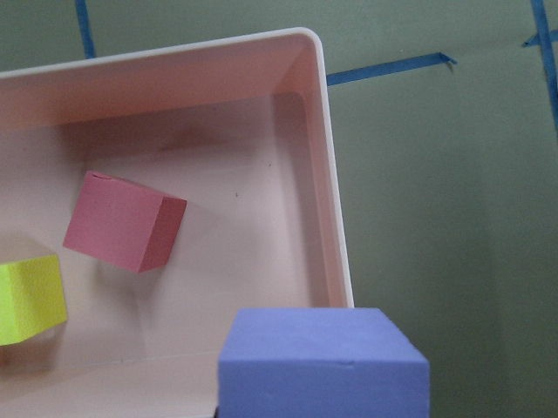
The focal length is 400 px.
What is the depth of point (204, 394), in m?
0.292
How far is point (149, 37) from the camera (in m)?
0.365
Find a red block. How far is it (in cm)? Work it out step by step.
Position in the image: (125, 224)
Edge pixels: (75, 207), (174, 240)
Size in pixels = sqrt((174 - 75)^2 + (240 - 207)^2) = 104 px
Real size: about 8.1 cm
Depth = focal length * real size / size in pixels = 400 * 8.1 / 104 = 31.2 cm
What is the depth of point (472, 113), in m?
0.349
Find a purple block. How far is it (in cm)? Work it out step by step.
Position in the image: (293, 361)
Edge pixels: (219, 363), (427, 363)
Size in pixels = 427 - 219 = 208 px
Real size: about 4.9 cm
Depth = focal length * real size / size in pixels = 400 * 4.9 / 208 = 9.4 cm
